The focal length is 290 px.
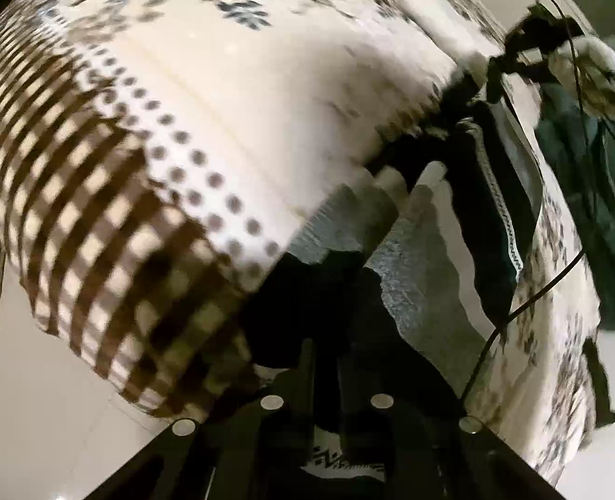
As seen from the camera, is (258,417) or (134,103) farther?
(134,103)

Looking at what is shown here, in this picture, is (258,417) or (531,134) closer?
(258,417)

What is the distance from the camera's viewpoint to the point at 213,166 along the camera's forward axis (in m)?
0.175

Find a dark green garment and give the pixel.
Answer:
(613, 215)

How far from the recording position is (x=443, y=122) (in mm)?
287

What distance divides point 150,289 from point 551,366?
0.609 metres

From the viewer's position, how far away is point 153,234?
0.153 m

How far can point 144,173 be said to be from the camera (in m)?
0.154

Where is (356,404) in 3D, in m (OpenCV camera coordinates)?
(0.013, 0.041, 0.067)

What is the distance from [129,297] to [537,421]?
585 mm

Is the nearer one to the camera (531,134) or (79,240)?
(79,240)

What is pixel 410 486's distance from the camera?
3.7cm

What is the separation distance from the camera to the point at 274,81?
0.212m

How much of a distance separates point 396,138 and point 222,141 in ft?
0.547

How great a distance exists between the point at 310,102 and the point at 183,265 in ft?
0.547

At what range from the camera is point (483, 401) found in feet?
0.776

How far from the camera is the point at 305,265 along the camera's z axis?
0.184 meters

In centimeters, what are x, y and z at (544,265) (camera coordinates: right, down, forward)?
(42.4, 2.0, 38.0)
